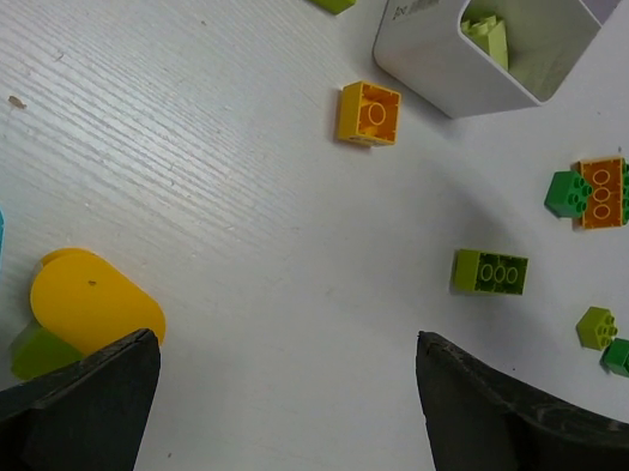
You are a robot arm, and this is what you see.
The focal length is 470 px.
Does moving the green brick at (491, 272) to the image centre require decreasing its x-coordinate?
A: no B: yes
B: yes
Which image direction, right or left, takes a centred tool away from the small lime brick at (597, 328)?
A: left B: right
A: left
Were the photo reflected across its vertical midline, where would the green brick at (491, 272) end up, left or right?
A: left B: right
A: left
If the items were listed from top to bottom as they appear in the image, would the green brick at (491, 272) come before the orange brick at (603, 173)?
A: yes B: no
B: no
